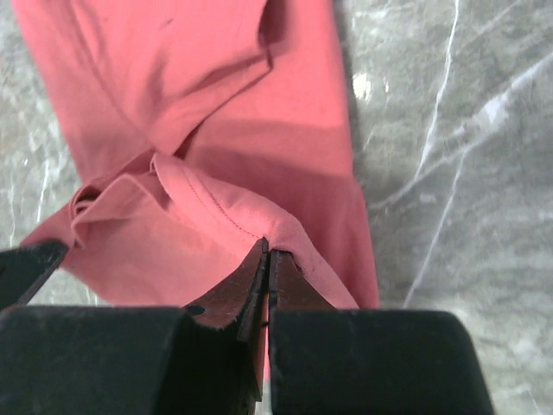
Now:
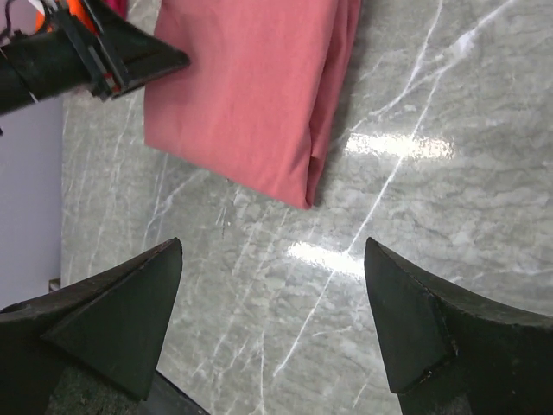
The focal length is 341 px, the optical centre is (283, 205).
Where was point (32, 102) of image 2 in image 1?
out of view
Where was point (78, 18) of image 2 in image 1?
out of view
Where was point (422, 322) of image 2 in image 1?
on the gripper
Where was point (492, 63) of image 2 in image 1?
[538, 139]
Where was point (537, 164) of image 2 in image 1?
out of view
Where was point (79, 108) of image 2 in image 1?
out of view
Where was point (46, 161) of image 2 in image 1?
out of view
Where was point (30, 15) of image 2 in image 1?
out of view
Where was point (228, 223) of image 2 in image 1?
hidden
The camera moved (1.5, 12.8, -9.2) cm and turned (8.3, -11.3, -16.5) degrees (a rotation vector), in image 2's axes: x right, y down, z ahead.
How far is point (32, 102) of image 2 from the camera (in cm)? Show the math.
Match in image 1: out of view, so can't triangulate
Estimated depth ≈ 33.6 cm
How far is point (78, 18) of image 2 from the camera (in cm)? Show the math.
Match in image 1: out of view, so can't triangulate
Estimated depth ≈ 31.8 cm
